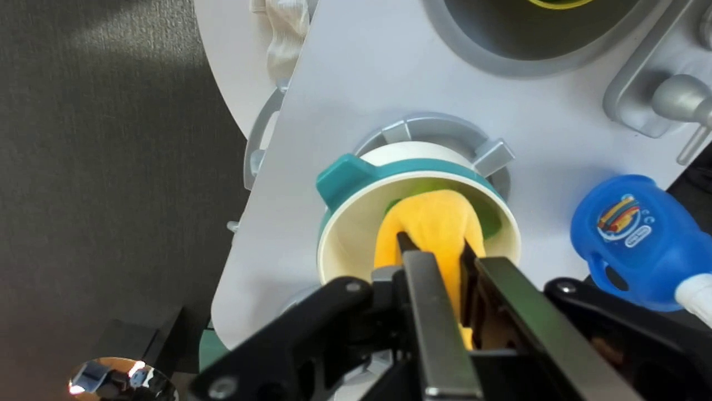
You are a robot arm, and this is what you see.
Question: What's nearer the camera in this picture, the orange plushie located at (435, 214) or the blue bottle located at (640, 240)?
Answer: the orange plushie

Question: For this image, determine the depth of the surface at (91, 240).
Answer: 71.0 inches

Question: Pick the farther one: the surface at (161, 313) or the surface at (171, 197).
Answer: the surface at (161, 313)

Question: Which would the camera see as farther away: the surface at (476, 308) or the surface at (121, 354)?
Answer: the surface at (121, 354)

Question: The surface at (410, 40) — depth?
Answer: 10.5 inches

